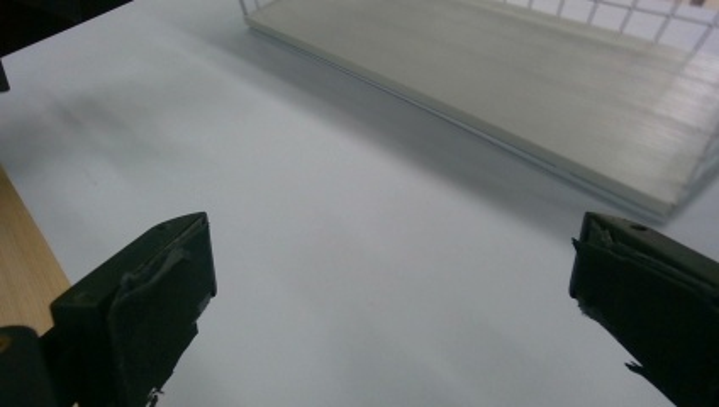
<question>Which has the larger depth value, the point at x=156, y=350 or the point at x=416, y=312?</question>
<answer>The point at x=416, y=312 is the more distant one.</answer>
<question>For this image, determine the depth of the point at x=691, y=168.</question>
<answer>Close to 8.1 inches.</answer>
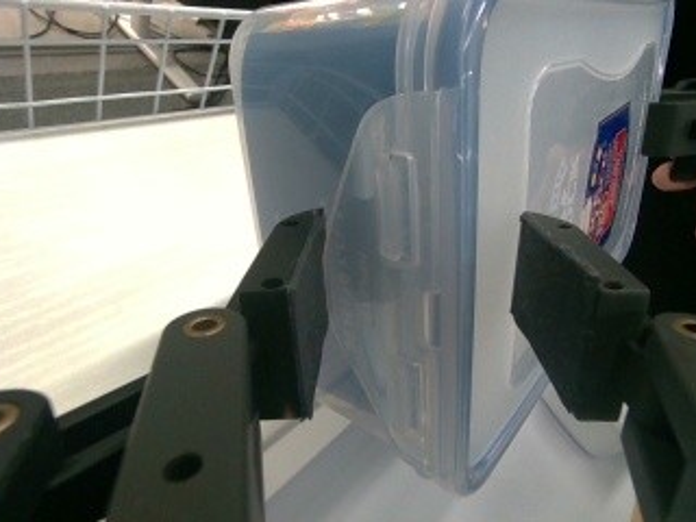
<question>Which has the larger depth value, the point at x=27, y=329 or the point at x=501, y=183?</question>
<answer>The point at x=27, y=329 is the more distant one.</answer>
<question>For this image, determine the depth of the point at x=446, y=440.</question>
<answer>Close to 5.5 inches.</answer>
